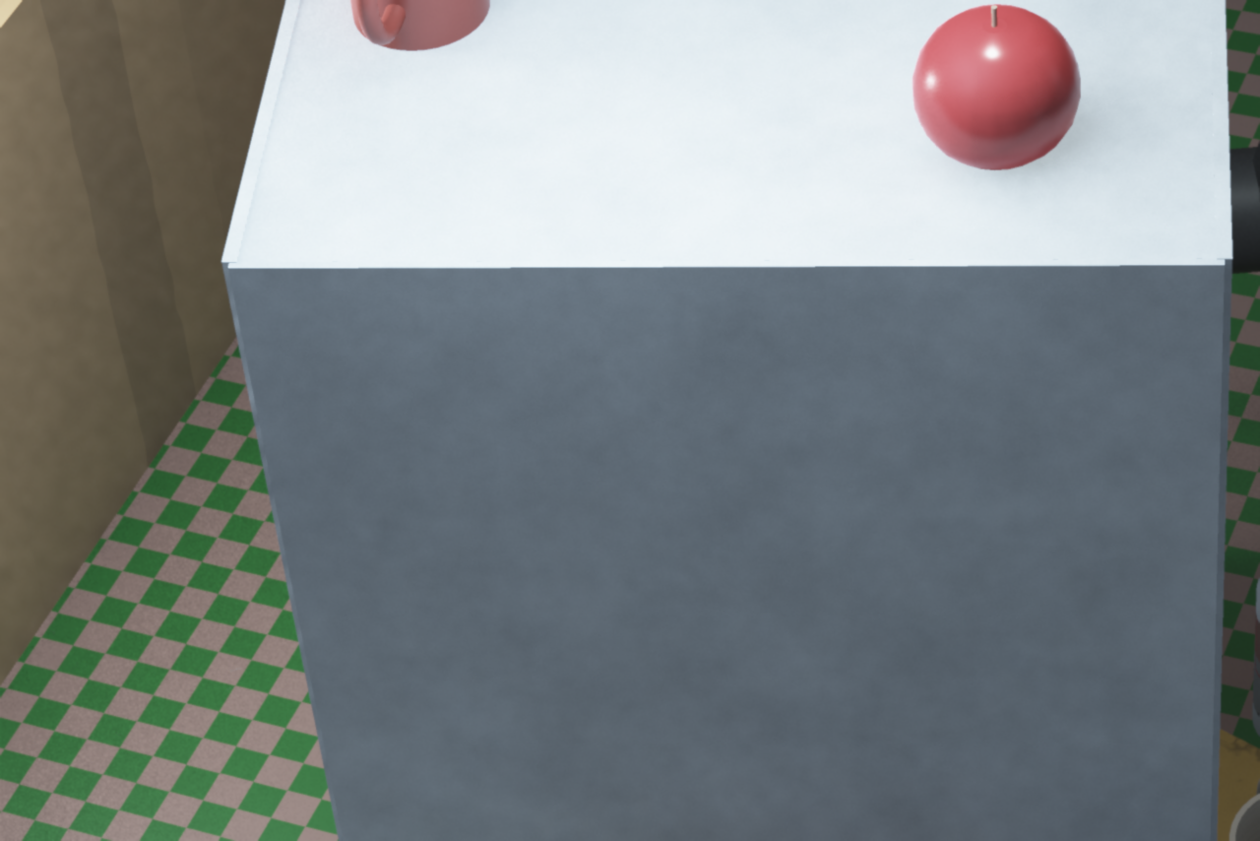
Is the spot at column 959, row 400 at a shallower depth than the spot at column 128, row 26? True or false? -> True.
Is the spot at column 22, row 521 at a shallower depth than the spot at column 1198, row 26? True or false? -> False.
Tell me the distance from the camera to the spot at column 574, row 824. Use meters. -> 2.01
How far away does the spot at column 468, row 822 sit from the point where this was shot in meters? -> 2.01
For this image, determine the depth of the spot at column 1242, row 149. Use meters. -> 2.24
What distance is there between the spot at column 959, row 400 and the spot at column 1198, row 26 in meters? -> 0.21
